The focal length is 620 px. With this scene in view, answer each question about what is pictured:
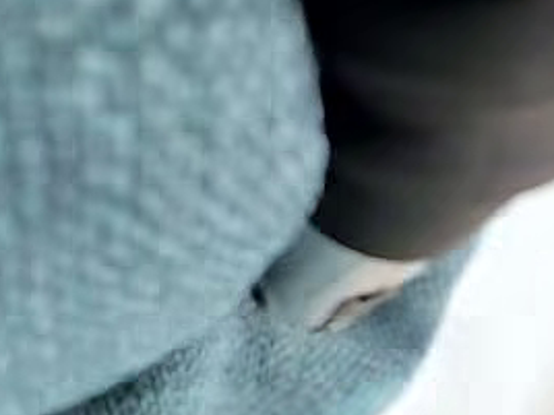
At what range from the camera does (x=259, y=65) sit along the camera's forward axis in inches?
2.32

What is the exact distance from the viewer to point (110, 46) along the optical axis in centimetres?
4.9

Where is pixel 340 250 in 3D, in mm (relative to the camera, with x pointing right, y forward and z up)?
(7, 77, -5)

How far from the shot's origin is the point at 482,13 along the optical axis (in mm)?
58

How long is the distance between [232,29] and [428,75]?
19mm

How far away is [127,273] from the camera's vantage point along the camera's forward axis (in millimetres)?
62

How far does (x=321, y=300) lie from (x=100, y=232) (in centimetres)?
3.7

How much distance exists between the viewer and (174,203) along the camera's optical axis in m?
0.061

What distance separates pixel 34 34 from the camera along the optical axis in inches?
1.80

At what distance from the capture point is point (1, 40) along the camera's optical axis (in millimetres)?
45

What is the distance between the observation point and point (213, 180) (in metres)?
0.063

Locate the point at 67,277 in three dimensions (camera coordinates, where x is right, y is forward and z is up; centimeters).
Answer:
(-2.0, 5.7, -0.7)

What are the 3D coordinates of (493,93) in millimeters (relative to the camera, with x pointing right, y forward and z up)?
(19, 62, 10)

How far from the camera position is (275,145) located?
65 mm

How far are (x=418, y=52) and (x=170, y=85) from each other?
0.023 m
